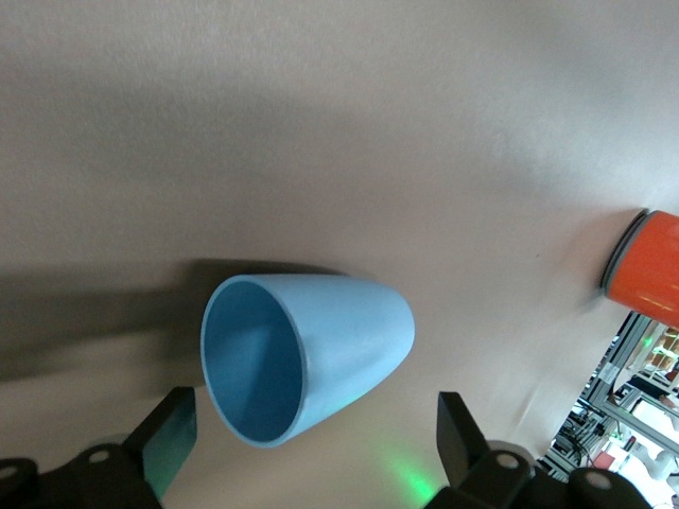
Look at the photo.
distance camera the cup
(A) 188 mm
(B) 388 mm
A
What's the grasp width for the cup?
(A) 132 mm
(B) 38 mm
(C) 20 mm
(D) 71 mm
D
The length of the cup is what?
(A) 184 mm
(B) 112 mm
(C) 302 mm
B
